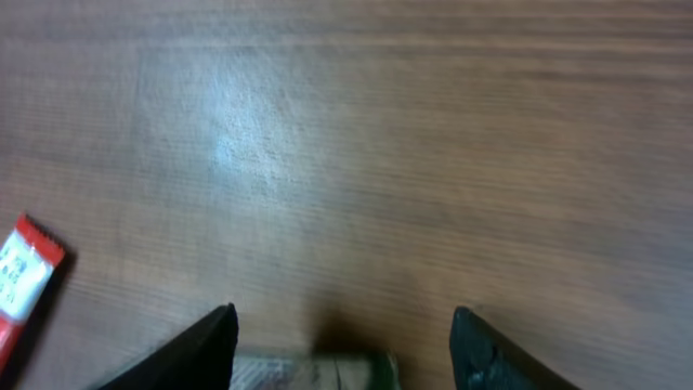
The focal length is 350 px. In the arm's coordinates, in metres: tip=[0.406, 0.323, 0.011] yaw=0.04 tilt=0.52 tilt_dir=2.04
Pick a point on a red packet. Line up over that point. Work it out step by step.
Red packet: pixel (33, 255)
Going straight down, the gripper lands at: (357, 303)
Offset right in the image ≈ -0.134 m
Offset up in the image ≈ 0.011 m
Image right, in the arm's axes = (cos(yaw), sin(yaw)) = (cos(0.04), sin(0.04)) = (0.999, 0.040)
Image up, in the arm's axes = (-sin(yaw), cos(yaw)) = (-0.040, 0.999)
Move = offset right * image right + offset up * image up = -0.134 * (0.999, 0.040) + 0.011 * (-0.040, 0.999) = (-0.134, 0.006) m
New position = tip + move = (0.406, 0.323) + (-0.134, 0.006) = (0.272, 0.329) m
Length of the move = sqrt((-0.134)^2 + 0.006^2) = 0.134 m
Lined up before moving (within 0.02 m)? 0.134 >= 0.02, so no
